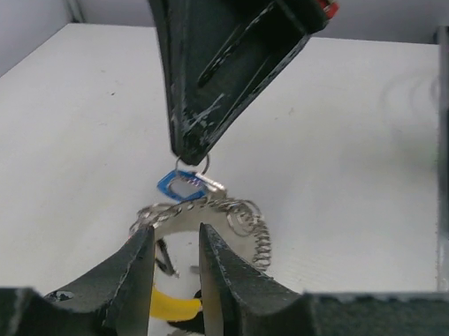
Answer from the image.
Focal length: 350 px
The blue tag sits 4.3 cm from the gripper's fingertips.
